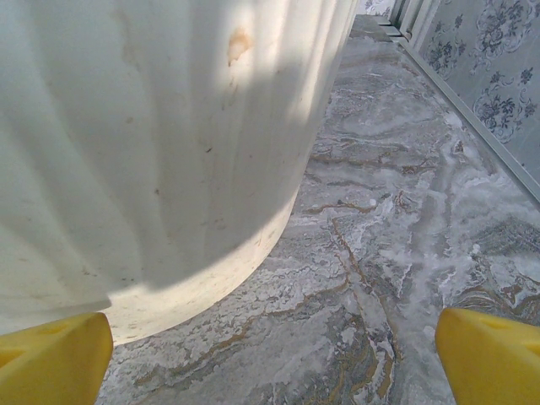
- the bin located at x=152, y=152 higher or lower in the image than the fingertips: higher
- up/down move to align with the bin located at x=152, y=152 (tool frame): 2.1 inches up
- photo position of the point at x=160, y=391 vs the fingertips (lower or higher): lower
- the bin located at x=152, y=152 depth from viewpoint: 2.5 inches
